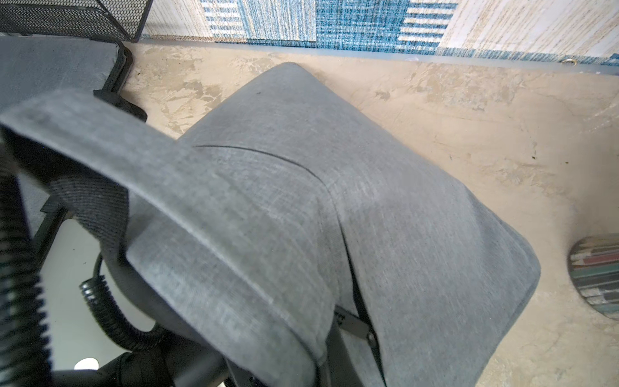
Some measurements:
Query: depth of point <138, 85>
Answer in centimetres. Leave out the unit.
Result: 39.2
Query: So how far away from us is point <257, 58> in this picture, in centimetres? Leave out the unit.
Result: 39.7
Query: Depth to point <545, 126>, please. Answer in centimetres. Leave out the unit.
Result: 30.9
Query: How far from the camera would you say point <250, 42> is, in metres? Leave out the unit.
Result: 0.422
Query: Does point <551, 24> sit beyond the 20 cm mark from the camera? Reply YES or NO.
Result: YES.
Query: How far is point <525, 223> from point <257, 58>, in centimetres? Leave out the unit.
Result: 46.6
